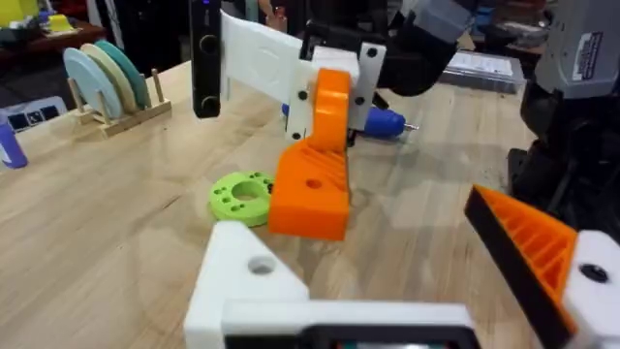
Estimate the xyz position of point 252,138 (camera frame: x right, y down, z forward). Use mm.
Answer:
(-87, -64, 560)

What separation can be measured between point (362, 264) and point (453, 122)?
1.284 ft

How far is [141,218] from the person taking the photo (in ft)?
1.323

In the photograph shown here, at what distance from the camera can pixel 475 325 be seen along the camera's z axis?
31.6 cm

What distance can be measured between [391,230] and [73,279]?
330 millimetres

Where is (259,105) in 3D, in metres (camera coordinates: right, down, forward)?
(-0.090, -0.137, 0.661)

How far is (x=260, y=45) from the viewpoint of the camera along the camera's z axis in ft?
1.048

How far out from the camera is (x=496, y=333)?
0.311m

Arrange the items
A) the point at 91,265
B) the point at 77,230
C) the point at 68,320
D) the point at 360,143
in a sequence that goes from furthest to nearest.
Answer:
the point at 360,143 > the point at 77,230 > the point at 91,265 > the point at 68,320

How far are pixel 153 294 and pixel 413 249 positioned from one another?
0.874 ft

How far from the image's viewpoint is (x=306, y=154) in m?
0.208

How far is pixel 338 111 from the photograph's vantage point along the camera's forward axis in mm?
207

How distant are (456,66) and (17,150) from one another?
0.822 meters

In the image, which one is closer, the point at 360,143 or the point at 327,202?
the point at 327,202

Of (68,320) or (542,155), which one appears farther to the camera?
(542,155)

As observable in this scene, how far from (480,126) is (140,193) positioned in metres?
0.563

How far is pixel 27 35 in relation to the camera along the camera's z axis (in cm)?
119.7

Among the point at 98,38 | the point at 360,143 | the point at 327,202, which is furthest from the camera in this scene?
the point at 98,38

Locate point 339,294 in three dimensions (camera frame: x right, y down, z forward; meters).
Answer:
(0.031, 0.110, 0.336)

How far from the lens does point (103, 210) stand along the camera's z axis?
0.411m

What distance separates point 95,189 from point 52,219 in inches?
2.32

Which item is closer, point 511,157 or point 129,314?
point 129,314

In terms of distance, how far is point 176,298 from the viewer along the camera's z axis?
12.70 inches
